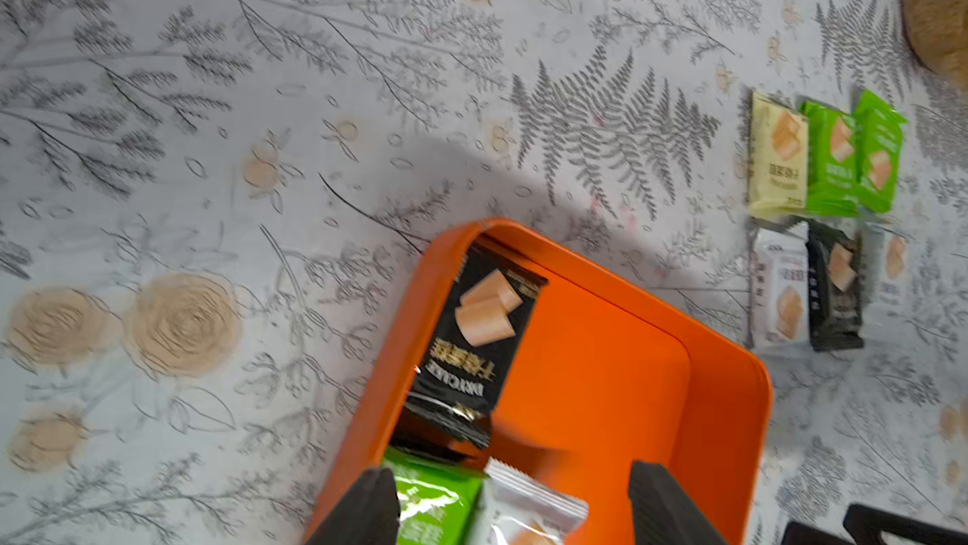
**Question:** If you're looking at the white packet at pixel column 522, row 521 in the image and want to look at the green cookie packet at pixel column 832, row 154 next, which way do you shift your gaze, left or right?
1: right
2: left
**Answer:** 1

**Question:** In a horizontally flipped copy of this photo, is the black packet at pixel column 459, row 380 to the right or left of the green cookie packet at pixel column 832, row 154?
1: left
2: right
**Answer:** 2

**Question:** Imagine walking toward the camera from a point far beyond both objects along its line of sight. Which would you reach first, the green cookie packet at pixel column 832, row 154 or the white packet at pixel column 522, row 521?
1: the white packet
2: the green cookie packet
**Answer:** 2

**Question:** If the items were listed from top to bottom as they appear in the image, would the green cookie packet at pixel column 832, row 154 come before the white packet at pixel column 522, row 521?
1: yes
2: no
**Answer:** 1

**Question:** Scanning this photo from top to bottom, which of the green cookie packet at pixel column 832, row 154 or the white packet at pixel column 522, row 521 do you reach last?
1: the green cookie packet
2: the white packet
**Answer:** 2

